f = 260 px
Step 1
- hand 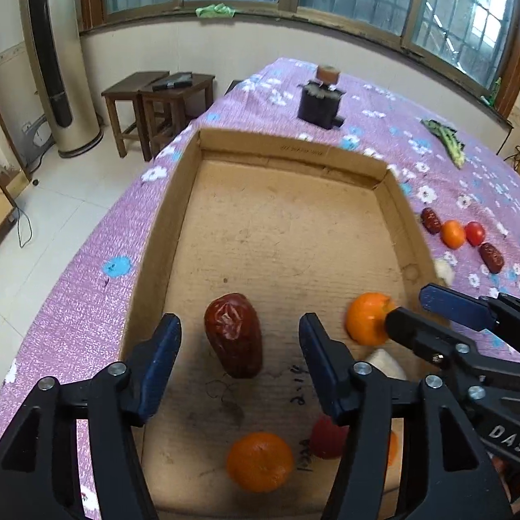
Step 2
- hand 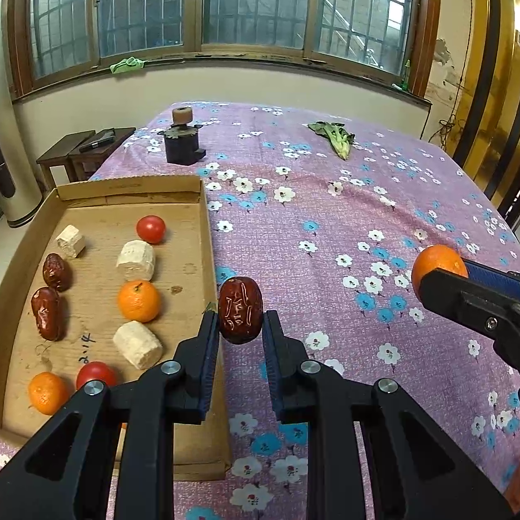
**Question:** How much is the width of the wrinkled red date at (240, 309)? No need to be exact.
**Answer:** 21 millimeters.

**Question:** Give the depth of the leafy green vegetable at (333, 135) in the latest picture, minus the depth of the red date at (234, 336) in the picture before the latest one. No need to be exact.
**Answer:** 373 millimeters.

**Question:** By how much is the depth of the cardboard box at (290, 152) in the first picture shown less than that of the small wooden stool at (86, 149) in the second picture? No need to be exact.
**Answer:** 871 millimeters.

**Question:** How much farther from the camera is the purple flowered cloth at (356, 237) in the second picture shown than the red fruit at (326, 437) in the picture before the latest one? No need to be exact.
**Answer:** 196 millimeters.

